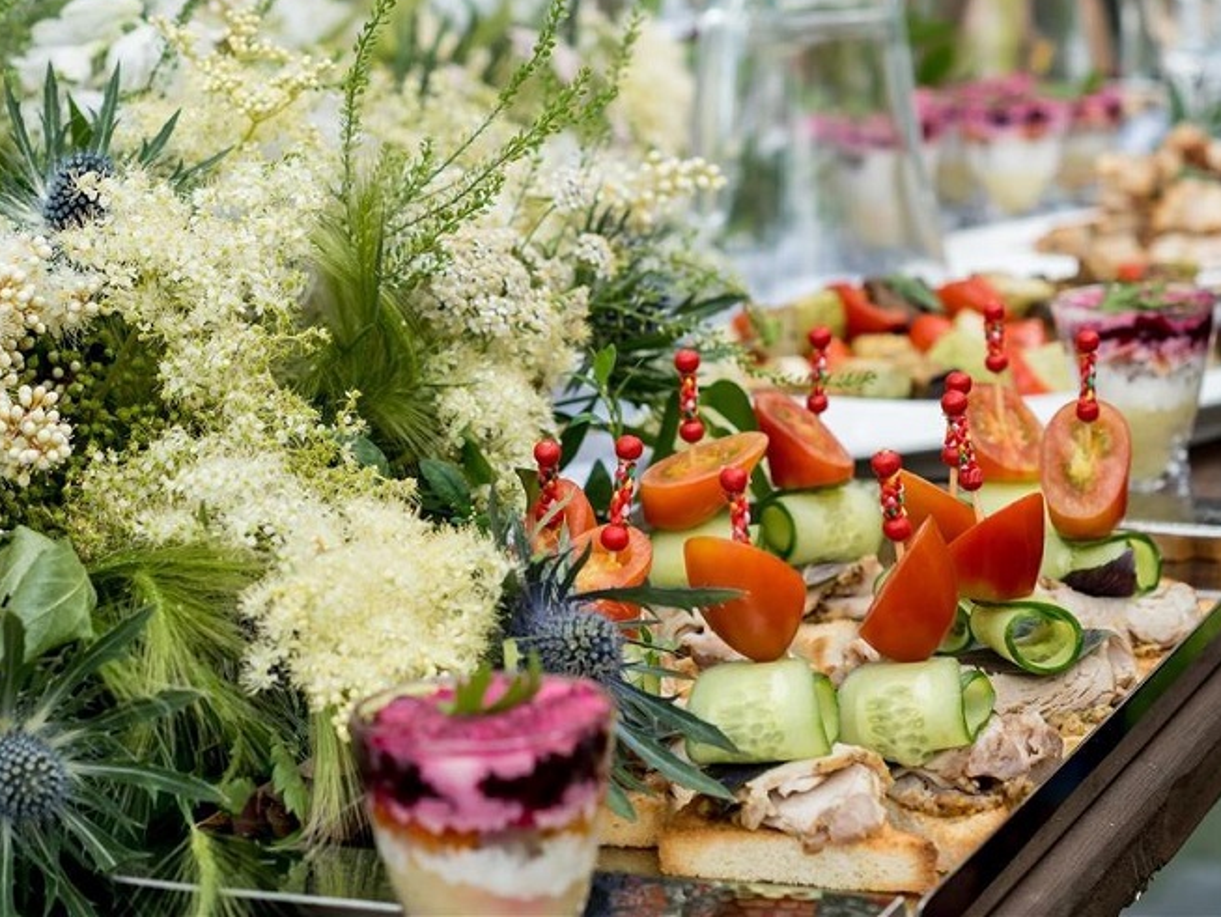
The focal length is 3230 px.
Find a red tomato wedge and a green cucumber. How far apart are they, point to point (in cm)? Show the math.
Red tomato wedge: pixel (913, 600), depth ≈ 91.3 cm
Green cucumber: pixel (915, 708), depth ≈ 89.2 cm
Offset in the image plane ≈ 2.8 cm
Depth offset = 91.3 − 89.2 = 2.1 cm
Total distance = √(offset in the image plane² + depth offset²) = √(2.8² + 2.1²) = 3.5 cm
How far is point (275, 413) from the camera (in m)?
0.921
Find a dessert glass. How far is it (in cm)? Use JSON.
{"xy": [1147, 366], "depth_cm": 121.2}
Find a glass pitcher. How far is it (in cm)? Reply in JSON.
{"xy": [813, 88], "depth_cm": 158.5}
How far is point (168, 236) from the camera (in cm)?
91.5
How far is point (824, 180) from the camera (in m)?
1.592
